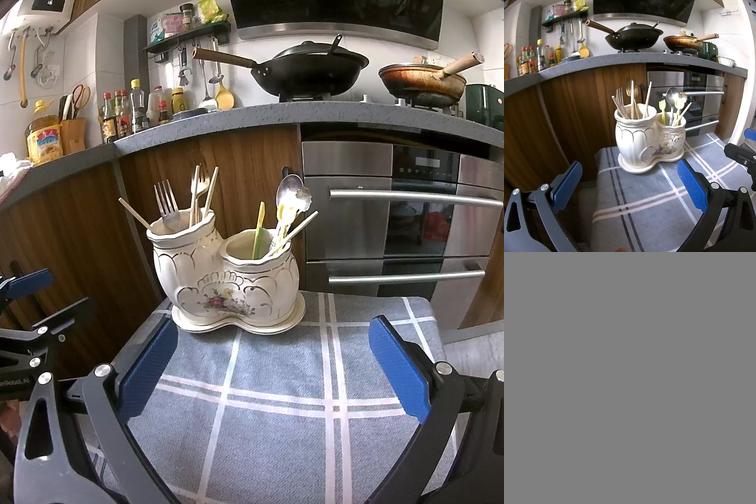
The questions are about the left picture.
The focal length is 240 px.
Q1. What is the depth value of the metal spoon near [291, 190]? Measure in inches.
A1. 10.9 inches

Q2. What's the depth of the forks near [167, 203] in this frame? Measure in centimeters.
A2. 29.3 centimeters

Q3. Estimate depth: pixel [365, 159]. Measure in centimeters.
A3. 43.9 centimeters

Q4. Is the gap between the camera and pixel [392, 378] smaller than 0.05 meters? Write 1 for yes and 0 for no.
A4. 0

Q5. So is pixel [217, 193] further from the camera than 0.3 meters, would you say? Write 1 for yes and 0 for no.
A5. 1

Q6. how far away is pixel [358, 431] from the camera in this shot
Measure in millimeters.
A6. 164 millimeters

